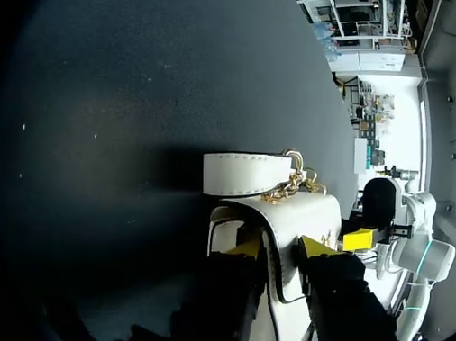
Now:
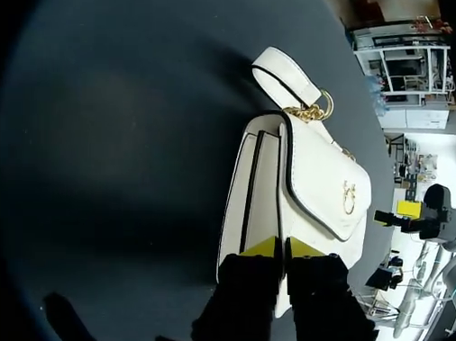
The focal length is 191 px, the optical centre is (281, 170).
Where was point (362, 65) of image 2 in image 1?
[310, 12]
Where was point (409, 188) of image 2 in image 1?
[368, 129]
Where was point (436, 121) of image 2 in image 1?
[391, 64]
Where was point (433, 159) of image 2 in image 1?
[390, 100]
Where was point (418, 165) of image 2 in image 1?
[375, 105]
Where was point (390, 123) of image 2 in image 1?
[343, 66]
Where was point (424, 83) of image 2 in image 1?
[378, 28]
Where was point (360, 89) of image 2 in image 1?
[317, 67]
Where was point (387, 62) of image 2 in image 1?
[338, 9]
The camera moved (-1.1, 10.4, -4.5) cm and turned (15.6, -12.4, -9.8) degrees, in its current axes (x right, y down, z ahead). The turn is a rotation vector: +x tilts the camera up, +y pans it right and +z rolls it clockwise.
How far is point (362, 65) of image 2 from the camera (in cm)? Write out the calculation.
In image 1: (310, 12)
Lens distortion: too large to triangulate
Depth ≈ 302.7 cm
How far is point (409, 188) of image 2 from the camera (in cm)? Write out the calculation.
In image 1: (368, 129)
Lens distortion: too large to triangulate
Depth ≈ 451.9 cm
